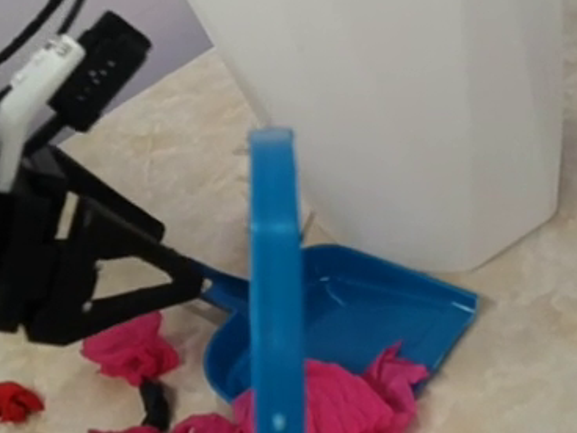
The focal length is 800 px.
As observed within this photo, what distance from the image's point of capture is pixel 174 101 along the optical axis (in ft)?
2.350

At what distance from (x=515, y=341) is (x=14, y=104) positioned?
10.60 inches

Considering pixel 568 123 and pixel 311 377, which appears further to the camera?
pixel 568 123

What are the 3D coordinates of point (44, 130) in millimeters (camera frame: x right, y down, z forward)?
(-115, -40, 366)

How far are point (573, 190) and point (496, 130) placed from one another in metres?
0.107

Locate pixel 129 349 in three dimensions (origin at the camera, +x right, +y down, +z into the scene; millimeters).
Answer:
(-93, 78, 460)

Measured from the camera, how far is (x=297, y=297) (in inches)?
6.00

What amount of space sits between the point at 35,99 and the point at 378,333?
0.219 meters

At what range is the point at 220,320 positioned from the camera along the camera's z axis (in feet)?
1.588

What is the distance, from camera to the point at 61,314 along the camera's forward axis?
344 millimetres

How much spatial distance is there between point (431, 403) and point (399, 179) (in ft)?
0.374

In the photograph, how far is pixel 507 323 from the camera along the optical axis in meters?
0.412

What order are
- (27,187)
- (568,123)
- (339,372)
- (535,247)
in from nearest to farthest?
(27,187), (339,372), (535,247), (568,123)

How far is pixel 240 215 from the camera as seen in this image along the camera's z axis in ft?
1.822

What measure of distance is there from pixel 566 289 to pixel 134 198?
0.341 metres

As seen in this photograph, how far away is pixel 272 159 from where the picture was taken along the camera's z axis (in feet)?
0.491

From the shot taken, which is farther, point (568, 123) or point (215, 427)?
point (568, 123)

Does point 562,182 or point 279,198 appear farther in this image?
point 562,182

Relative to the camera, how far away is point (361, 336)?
43.4 centimetres

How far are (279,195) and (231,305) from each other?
1.072ft

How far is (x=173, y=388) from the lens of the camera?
1.493 feet

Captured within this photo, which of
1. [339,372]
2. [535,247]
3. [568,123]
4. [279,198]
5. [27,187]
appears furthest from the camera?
[568,123]

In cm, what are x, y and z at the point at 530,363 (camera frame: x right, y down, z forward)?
(12.2, 7.3, 38.9)
